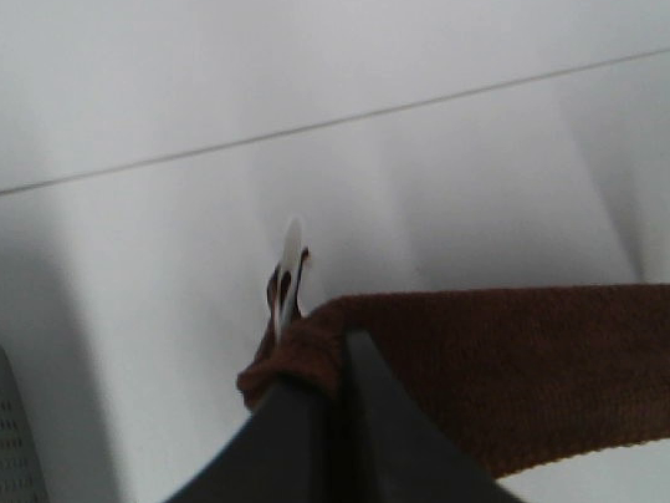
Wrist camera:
The spot at pixel 151,374 appears at a camera distance of 0.411 m.
From where the picture was taken, the spot at pixel 199,75 is about 0.471 m away.
The camera sees the spot at pixel 138,65 at a depth of 0.466 m.
The estimated distance from the spot at pixel 108,376 to the spot at pixel 450,280 is 0.245 m.
Along the camera's viewing axis, the spot at pixel 450,280 is 0.456 m out.
The distance of the spot at pixel 199,75 from the spot at pixel 138,65 is about 0.046 m.
The camera is separated from the spot at pixel 485,248 by 0.466 m.
Taking depth into account, the spot at pixel 151,374 and the spot at pixel 485,248 are 0.255 m apart.
